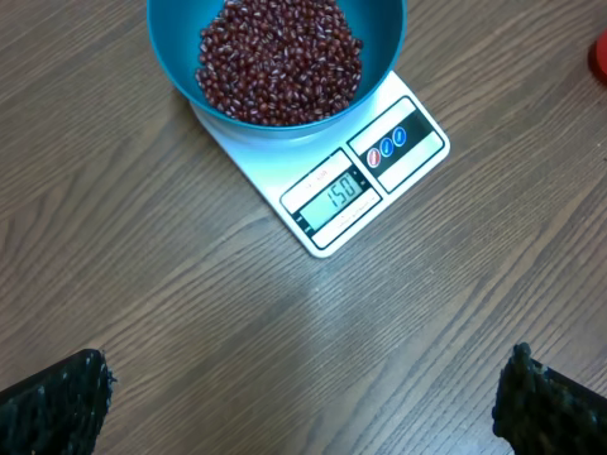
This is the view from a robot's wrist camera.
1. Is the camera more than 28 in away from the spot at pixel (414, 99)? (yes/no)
No.
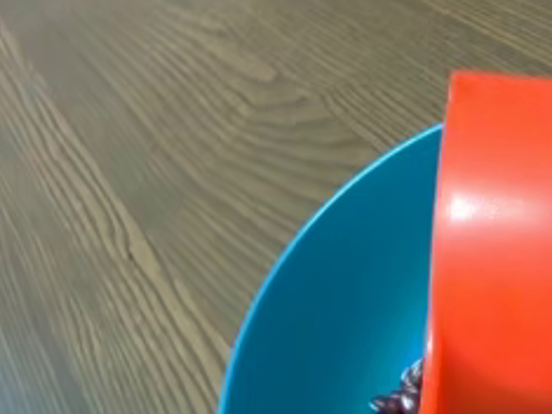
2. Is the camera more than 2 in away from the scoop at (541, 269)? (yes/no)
Yes.
